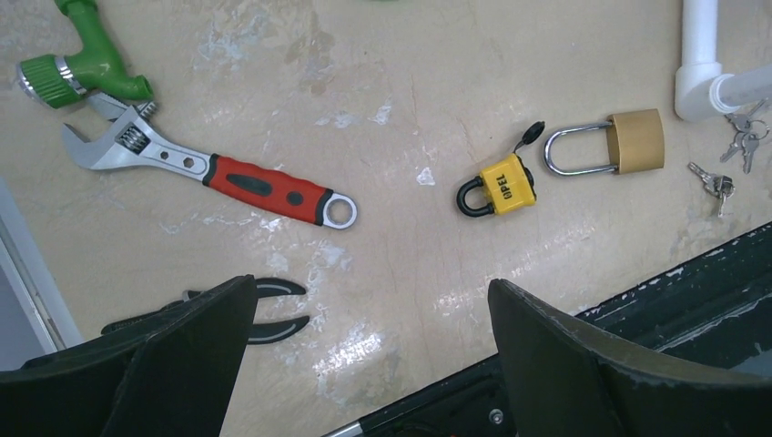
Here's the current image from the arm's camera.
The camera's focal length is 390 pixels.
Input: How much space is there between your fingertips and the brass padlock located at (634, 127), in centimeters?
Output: 33.2 cm.
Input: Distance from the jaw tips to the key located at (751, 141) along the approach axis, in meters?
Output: 0.234 m.
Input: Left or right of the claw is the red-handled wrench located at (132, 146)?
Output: Left.
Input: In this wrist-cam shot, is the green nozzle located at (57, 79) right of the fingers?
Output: No.
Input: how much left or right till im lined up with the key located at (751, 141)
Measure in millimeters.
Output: Right by 366 mm.
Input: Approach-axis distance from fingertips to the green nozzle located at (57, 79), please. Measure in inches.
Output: 8.1 in.
